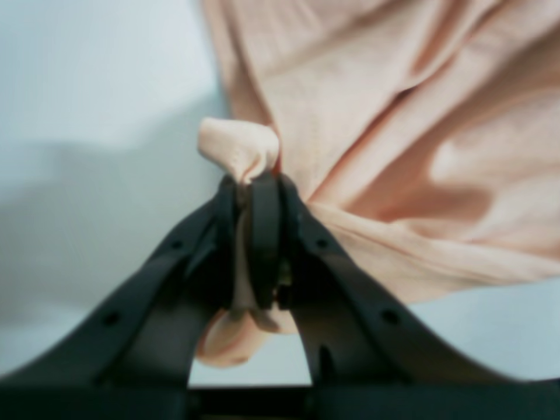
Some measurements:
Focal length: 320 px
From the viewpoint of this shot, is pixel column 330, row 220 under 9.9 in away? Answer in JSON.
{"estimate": true}
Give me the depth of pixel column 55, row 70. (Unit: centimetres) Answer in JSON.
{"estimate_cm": 18.3}
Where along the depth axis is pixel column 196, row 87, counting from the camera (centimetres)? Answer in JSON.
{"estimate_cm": 18.1}
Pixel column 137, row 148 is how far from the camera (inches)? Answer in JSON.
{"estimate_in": 7.4}
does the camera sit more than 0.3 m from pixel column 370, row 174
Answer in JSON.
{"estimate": false}
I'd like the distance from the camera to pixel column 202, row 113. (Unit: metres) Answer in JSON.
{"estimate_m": 0.183}
